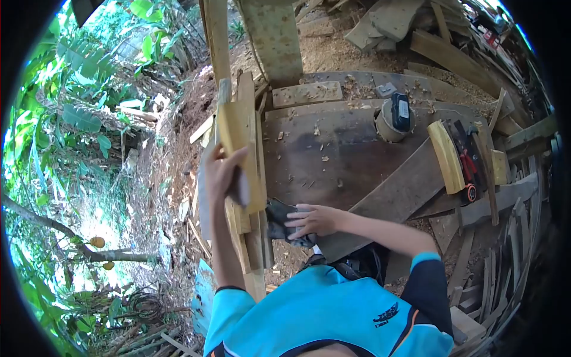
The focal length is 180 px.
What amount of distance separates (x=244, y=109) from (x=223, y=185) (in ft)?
0.968

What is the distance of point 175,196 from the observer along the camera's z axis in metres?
2.906

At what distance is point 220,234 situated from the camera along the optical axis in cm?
32.0

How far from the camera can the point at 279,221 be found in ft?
1.586

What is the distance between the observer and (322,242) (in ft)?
1.447

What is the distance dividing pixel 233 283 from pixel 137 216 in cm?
762.4

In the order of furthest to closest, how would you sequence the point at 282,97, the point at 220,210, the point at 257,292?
the point at 282,97, the point at 257,292, the point at 220,210

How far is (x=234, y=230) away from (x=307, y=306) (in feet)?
0.879

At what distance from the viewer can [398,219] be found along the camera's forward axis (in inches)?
16.00

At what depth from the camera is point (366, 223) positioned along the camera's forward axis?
362 mm

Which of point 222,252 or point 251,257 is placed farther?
point 251,257

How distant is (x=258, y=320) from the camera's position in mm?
221

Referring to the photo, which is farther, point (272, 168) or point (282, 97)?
point (282, 97)

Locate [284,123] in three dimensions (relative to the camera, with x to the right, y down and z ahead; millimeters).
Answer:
(4, -174, 529)

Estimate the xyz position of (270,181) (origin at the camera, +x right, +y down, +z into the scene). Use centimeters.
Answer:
(-3.8, -0.3, 52.1)

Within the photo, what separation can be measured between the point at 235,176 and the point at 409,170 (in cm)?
44.2

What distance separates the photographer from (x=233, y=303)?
265mm

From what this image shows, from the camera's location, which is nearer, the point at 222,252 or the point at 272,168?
the point at 222,252

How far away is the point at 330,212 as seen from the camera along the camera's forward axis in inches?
16.24

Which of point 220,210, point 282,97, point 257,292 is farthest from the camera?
point 282,97

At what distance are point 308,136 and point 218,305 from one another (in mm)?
473

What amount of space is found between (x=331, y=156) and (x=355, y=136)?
90mm

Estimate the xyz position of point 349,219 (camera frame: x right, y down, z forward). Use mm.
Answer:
(147, 83, 382)
